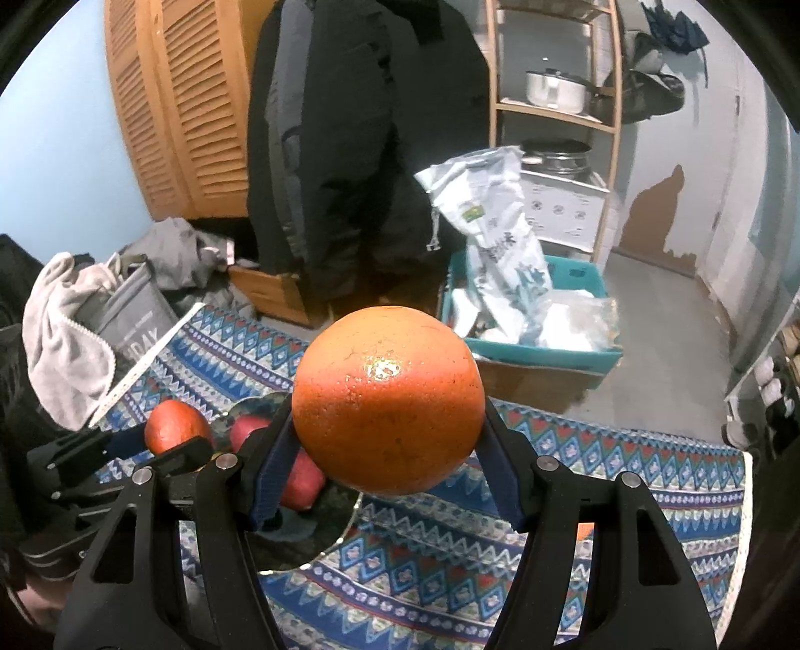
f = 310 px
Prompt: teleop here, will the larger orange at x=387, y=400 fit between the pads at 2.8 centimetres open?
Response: no

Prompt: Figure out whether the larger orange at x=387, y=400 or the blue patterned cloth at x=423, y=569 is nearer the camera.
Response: the larger orange

